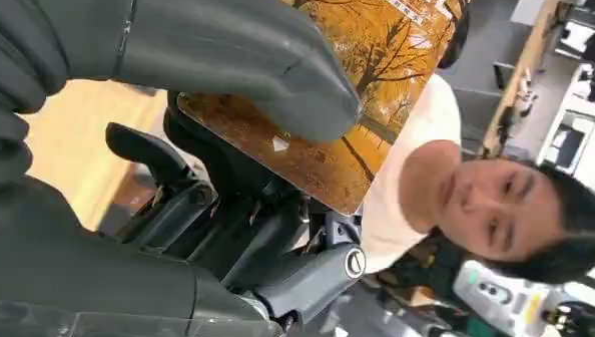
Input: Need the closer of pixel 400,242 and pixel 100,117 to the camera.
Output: Between pixel 400,242 and pixel 100,117, the one that comes first in depth is pixel 100,117.
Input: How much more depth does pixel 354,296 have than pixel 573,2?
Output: The front-to-back separation from pixel 573,2 back to pixel 354,296 is 124.0 centimetres.
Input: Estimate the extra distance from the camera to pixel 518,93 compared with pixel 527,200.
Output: Measured from the camera, pixel 518,93 sits behind pixel 527,200 by 187.3 centimetres.
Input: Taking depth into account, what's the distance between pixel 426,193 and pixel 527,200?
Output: Pixel 527,200 lies at a distance from pixel 426,193 of about 16.7 centimetres.
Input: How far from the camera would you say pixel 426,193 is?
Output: Relative to the camera, pixel 426,193 sits at a depth of 69.8 centimetres.
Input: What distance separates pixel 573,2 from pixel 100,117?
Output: Pixel 573,2 and pixel 100,117 sit about 276.1 centimetres from each other.
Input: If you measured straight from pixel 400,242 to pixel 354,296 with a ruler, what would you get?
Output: Straight-line distance, pixel 400,242 to pixel 354,296: 303.4 centimetres.
